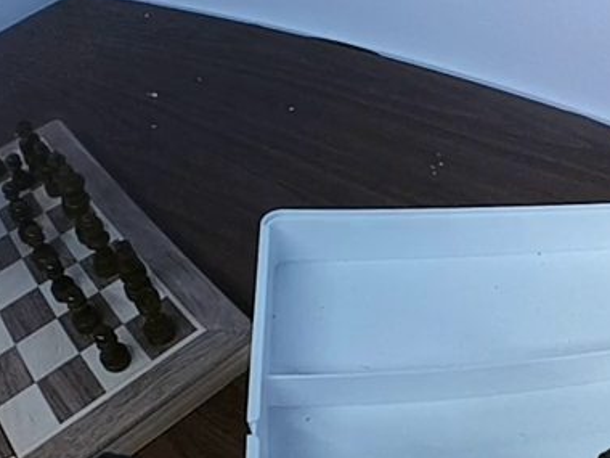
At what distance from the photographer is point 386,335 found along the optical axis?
11.92 inches

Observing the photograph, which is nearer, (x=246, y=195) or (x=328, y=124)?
(x=246, y=195)

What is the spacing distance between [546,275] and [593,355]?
76 millimetres

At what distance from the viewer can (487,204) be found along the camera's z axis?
379 mm

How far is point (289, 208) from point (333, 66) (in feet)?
0.699

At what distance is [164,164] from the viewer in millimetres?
425

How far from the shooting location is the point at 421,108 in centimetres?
47.2

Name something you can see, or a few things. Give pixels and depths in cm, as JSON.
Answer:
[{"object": "white tray", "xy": [479, 302], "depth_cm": 31.5}]

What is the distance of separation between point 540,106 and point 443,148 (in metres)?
0.130

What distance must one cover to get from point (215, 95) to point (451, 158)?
0.227m

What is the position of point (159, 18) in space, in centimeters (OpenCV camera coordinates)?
(-18.9, -26.4, 64.3)

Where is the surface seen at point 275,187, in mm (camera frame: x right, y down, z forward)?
(-22, -31, 401)

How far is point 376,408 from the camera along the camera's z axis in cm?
27.0

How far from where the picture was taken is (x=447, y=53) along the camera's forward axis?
531 mm

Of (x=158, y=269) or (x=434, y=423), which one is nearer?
(x=434, y=423)

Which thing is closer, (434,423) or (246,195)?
(434,423)

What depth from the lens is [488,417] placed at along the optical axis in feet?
0.856

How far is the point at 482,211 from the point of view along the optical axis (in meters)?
0.324
